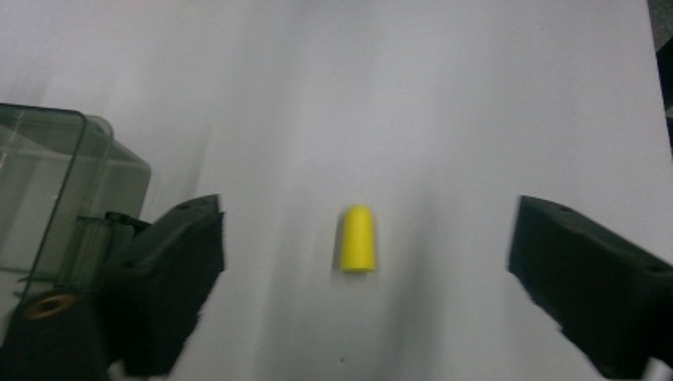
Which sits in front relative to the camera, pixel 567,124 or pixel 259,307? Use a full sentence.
Looking at pixel 567,124 and pixel 259,307, the camera sits closer to pixel 259,307.

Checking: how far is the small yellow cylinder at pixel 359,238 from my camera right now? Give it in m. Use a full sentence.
Looking through the camera, the small yellow cylinder at pixel 359,238 is about 0.123 meters away.

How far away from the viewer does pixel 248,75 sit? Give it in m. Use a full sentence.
From the lens, pixel 248,75 is about 0.154 meters away.

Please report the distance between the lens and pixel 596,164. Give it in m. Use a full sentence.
Pixel 596,164 appears at a camera distance of 0.145 meters.

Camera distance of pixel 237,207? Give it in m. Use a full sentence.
In camera coordinates, pixel 237,207 has a depth of 0.137 meters.

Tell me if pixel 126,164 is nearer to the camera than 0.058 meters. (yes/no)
no

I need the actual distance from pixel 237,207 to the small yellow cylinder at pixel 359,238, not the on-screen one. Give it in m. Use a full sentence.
Pixel 237,207 and the small yellow cylinder at pixel 359,238 sit about 0.051 meters from each other.

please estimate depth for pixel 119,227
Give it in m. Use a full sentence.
The z-distance from the camera to pixel 119,227 is 0.106 meters.

